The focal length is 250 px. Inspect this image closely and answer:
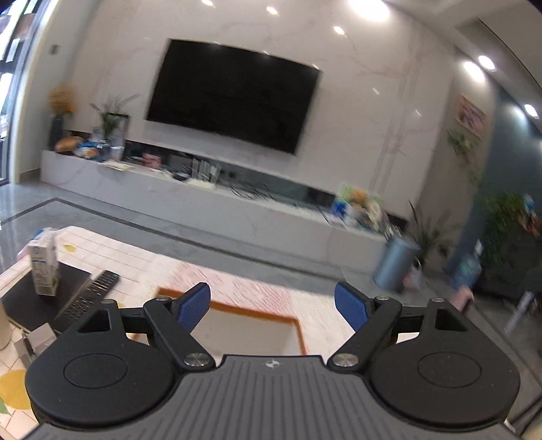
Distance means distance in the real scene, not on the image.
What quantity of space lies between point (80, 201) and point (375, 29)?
108.62 inches

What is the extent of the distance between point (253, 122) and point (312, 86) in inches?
19.43

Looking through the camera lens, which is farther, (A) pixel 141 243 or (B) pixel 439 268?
(B) pixel 439 268

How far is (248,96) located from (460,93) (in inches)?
78.17

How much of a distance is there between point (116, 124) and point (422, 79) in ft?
8.499

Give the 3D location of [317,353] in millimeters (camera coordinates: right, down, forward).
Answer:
(90, 255, 456)

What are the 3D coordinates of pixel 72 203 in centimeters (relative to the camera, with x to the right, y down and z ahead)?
(-154.1, -16.9, 150.1)

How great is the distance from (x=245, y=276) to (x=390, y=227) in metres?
1.302

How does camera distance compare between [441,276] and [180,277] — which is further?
[441,276]

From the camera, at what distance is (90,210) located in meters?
1.511

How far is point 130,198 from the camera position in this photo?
1.690 meters

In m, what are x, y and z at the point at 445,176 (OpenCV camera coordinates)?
(1.599, -0.453, 1.921)

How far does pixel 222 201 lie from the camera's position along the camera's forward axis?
5.642 feet

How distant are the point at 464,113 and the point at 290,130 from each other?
5.763ft

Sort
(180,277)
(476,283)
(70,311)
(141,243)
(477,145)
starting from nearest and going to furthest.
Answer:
(70,311) < (180,277) < (141,243) < (477,145) < (476,283)

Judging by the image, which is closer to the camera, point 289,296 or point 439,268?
point 289,296

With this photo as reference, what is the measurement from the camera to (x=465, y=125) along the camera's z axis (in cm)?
175.7

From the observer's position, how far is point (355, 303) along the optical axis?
0.374 ft

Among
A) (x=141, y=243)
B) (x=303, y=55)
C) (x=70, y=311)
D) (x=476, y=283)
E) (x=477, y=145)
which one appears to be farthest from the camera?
(x=476, y=283)

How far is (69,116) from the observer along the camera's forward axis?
1.644m

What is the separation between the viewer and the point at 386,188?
1957mm

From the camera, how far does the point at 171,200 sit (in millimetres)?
1706

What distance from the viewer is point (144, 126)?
1.743m
